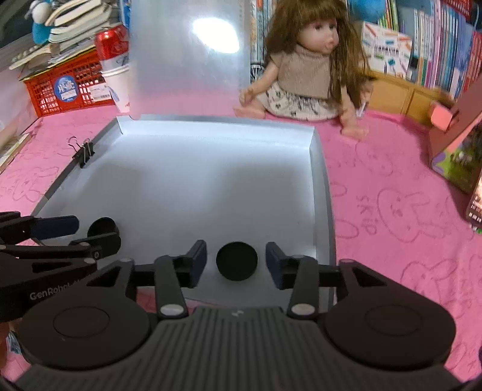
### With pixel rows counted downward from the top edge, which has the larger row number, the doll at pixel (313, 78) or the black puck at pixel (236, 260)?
The black puck.

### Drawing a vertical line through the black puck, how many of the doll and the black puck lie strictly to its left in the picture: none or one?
None.

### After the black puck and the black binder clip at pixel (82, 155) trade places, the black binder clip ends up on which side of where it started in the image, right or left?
Right.

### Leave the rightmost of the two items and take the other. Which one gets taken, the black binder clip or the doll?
The black binder clip.

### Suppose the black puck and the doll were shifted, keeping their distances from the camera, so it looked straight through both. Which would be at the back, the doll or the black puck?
The doll.

